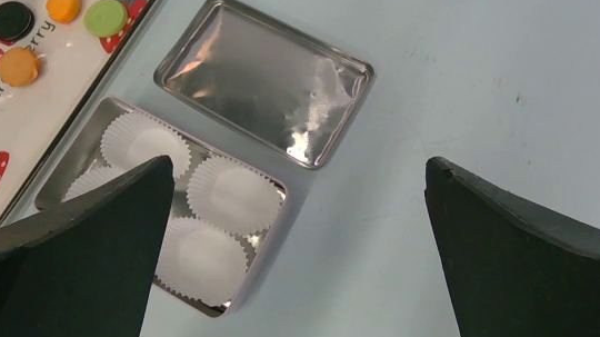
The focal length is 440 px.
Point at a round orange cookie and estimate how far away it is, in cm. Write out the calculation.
Location: (18, 66)
Opposite edges: (9, 85), (27, 49)
Apparent size = √((27 - 9)² + (85 - 49)²) = 40 px
True size ≈ 4.0 cm
Distance from the camera = focal length · true size / apparent size = 440 · 4.0 / 40 = 44.0 cm
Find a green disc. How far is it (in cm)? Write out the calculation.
Location: (107, 18)
Opposite edges: (90, 33), (120, 3)
Apparent size = √((120 - 90)² + (33 - 3)²) = 42 px
True size ≈ 4.4 cm
Distance from the camera = focal length · true size / apparent size = 440 · 4.4 / 42 = 46.1 cm
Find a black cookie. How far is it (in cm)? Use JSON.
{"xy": [10, 21], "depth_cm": 46.1}
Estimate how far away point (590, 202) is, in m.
0.37
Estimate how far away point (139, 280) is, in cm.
11.9
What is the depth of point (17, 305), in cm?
6.8
